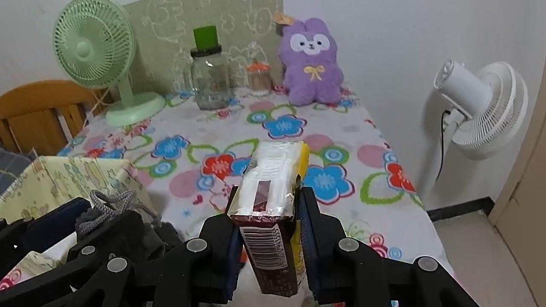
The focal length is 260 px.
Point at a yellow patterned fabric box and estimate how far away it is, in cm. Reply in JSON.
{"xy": [54, 180], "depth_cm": 28.8}
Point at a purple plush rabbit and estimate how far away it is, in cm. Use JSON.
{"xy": [307, 51], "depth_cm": 56.4}
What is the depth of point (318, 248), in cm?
7.5
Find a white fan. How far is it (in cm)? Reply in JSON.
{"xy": [489, 99], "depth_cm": 49.9}
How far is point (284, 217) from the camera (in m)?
0.087
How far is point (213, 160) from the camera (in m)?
0.424
